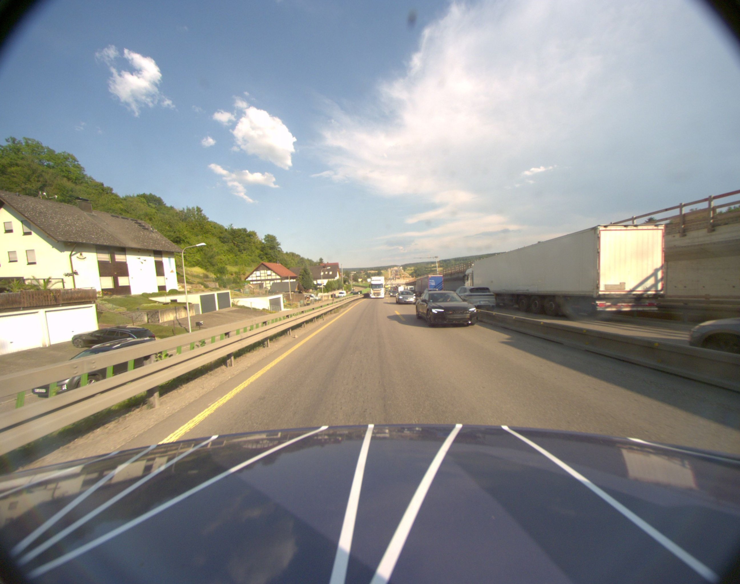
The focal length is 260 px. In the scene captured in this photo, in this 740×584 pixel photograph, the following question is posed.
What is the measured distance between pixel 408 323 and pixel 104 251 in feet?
113

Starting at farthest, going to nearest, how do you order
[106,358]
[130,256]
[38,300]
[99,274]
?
[130,256] → [99,274] → [38,300] → [106,358]

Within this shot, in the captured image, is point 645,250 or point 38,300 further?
point 38,300

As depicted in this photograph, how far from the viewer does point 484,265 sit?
21491mm

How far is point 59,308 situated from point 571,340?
28.8 metres

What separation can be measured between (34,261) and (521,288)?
1676 inches

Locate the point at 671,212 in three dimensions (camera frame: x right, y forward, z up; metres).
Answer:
(15.69, 13.59, 4.33)

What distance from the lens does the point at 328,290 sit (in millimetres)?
65197

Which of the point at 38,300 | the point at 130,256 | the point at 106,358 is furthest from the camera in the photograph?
the point at 130,256

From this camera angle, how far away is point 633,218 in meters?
15.3

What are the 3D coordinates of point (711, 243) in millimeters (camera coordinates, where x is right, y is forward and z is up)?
(15823, 12074, 2392)

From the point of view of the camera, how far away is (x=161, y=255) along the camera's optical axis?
113ft

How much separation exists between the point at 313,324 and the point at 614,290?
13095mm

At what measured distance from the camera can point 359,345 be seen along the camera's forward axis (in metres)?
7.98

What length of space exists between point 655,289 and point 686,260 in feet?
22.6

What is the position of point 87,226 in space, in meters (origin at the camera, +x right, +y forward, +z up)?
(-30.38, 27.83, 7.34)

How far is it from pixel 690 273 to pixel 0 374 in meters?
35.9

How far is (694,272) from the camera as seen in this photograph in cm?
1366

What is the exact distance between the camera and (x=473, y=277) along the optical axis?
2422 centimetres

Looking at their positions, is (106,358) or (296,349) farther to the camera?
(106,358)

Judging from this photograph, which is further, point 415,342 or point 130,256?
point 130,256

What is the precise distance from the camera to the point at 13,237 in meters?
24.9

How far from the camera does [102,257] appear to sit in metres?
27.5
